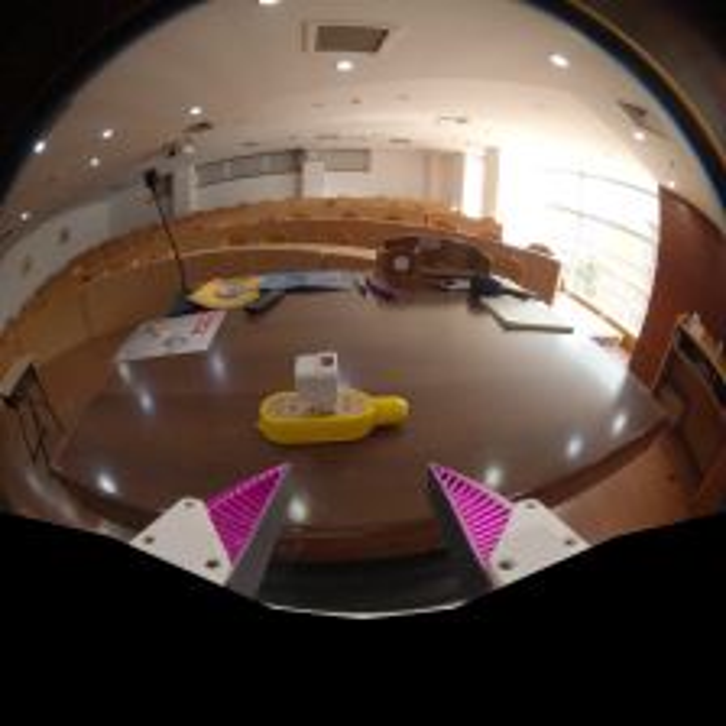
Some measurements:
What distance separates pixel (x=503, y=160) from pixel (x=419, y=442)?
A) 2.9 meters
B) 2.0 meters
C) 4.3 meters
D) 6.4 meters
-> D
i need the depth for pixel (x=468, y=183)
A) 5.5 meters
B) 2.8 meters
-> A
As seen in the photo, which lies farther from the camera: pixel (x=503, y=160) or pixel (x=416, y=468)?
A) pixel (x=503, y=160)
B) pixel (x=416, y=468)
-> A
Report the depth value at pixel (x=351, y=267).
A) 0.9 meters
B) 1.4 meters
C) 2.1 meters
D) 3.0 meters
-> C
